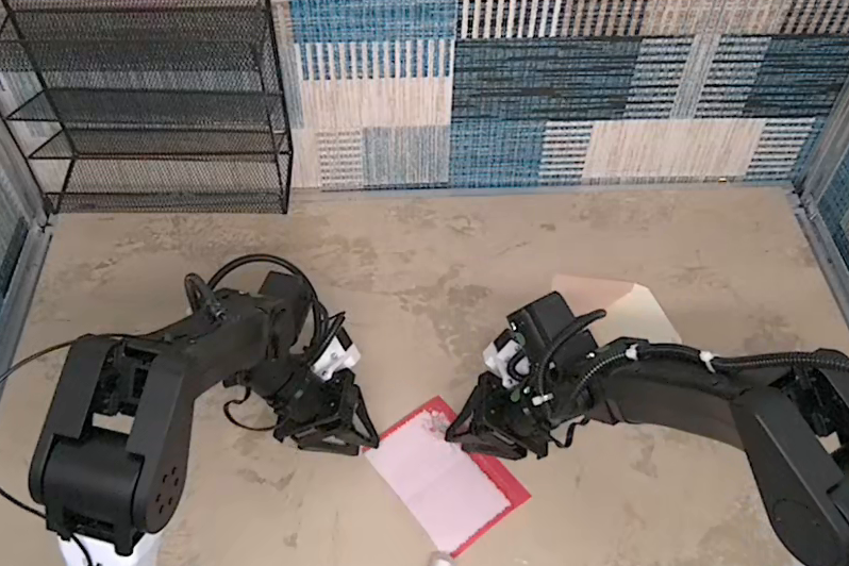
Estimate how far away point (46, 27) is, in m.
1.035
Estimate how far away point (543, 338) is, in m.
0.816
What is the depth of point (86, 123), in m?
1.155
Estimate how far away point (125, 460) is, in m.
0.556
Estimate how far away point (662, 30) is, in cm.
106.3
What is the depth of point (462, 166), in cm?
124.2
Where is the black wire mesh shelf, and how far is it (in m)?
(126, 93), 1.117 m
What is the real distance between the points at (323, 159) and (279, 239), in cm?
14.5
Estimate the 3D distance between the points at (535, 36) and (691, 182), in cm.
38.1
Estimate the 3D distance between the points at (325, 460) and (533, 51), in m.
0.599
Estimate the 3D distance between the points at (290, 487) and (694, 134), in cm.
77.1
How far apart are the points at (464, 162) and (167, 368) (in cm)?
75.0
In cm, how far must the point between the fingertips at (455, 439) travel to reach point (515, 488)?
8.8
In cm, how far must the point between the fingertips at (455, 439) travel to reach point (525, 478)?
9.0
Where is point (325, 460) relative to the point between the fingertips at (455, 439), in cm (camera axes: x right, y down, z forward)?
-15.4, 2.5, 0.5
